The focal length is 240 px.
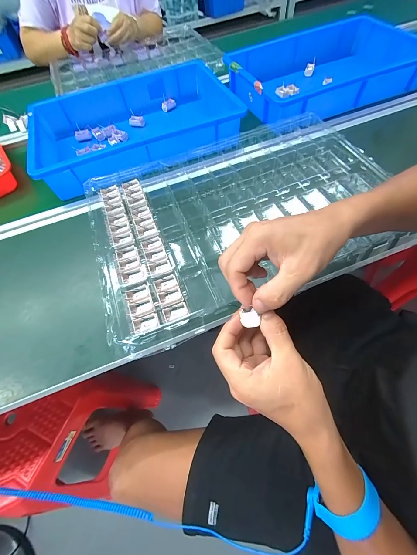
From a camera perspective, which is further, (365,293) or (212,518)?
(365,293)

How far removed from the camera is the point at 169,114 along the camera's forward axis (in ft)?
2.144

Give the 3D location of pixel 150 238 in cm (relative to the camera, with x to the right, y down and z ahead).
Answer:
(-9.5, -6.4, 40.2)

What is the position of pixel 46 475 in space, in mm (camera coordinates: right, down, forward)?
(-345, 423, 521)

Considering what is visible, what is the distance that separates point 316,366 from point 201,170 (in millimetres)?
421

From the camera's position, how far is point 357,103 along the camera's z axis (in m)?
0.571

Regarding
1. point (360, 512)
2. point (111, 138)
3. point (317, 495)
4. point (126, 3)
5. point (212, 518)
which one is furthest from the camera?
point (126, 3)

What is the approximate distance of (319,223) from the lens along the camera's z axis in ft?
0.724

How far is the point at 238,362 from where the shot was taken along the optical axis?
228 millimetres

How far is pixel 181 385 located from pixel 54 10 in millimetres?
1374

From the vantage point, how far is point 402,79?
55.9 centimetres

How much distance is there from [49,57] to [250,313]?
1.149 m

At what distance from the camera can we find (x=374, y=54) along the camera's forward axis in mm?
717

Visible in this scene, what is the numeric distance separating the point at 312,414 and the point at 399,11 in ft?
4.115

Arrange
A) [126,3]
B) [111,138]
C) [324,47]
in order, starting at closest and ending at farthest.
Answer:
[111,138], [324,47], [126,3]

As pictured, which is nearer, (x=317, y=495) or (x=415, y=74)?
(x=317, y=495)

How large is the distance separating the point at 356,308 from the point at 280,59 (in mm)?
757

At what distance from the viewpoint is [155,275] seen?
1.201ft

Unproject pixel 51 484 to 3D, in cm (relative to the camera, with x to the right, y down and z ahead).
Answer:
(-34.6, 45.7, 53.9)

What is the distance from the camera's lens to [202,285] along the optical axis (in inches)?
14.58

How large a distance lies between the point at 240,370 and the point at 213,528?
0.890 feet

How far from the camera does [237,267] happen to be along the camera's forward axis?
0.758 ft

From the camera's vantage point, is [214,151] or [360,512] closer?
[360,512]
